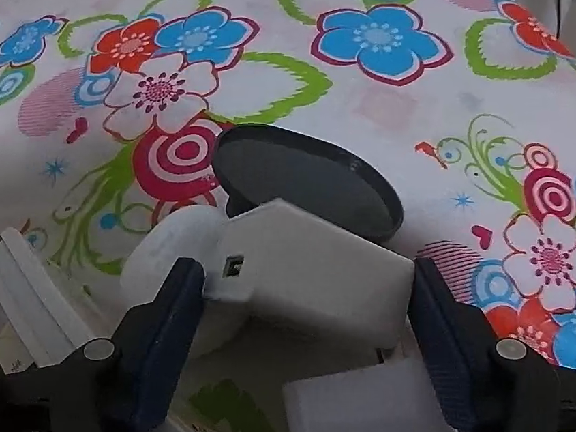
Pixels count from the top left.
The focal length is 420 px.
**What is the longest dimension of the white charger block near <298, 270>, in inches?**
approximately 2.1 in

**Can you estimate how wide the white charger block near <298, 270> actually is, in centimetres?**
approximately 2.6 cm

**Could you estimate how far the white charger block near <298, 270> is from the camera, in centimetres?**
approximately 9.5 cm

